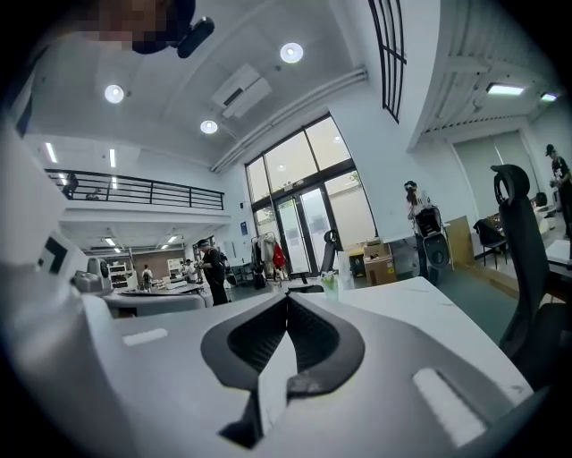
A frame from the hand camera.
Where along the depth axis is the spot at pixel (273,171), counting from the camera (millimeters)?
4226 millimeters
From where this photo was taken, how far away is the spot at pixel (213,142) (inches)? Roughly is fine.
175 inches
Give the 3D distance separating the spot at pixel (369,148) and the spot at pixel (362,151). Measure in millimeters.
170 millimeters
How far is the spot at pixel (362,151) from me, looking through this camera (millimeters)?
2547 millimeters
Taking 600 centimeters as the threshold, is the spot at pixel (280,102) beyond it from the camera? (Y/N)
N
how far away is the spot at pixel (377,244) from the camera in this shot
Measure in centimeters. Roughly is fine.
230 centimeters
